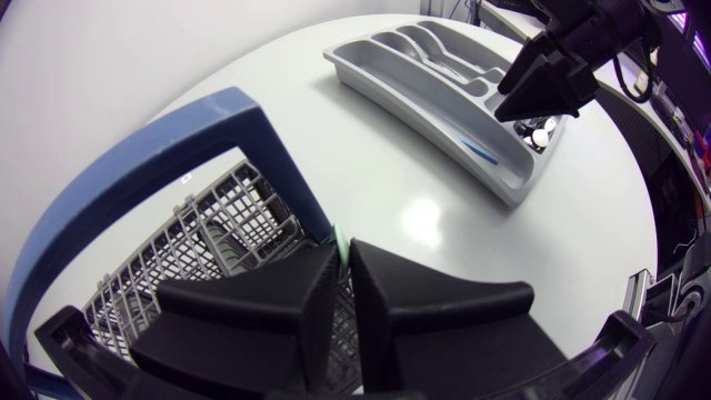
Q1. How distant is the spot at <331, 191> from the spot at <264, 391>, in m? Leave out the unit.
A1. 0.261

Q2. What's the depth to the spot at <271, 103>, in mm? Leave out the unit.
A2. 392

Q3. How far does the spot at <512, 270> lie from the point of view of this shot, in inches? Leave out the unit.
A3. 8.3

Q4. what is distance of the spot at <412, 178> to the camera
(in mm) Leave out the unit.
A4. 286

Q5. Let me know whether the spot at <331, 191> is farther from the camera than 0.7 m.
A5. Nope.

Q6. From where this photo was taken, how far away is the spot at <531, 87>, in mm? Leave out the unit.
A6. 148

